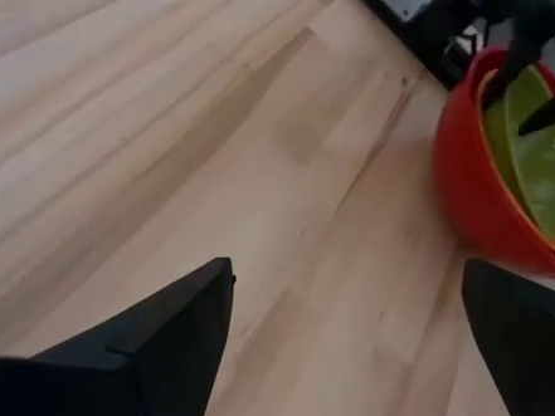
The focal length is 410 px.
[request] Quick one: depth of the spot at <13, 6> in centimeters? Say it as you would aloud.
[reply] Thirty-one centimetres.
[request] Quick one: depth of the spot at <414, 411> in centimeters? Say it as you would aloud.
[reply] Thirty-three centimetres.
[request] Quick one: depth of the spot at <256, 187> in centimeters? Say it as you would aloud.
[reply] Thirty-five centimetres.
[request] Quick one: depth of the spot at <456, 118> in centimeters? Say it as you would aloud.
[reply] Thirty-six centimetres.
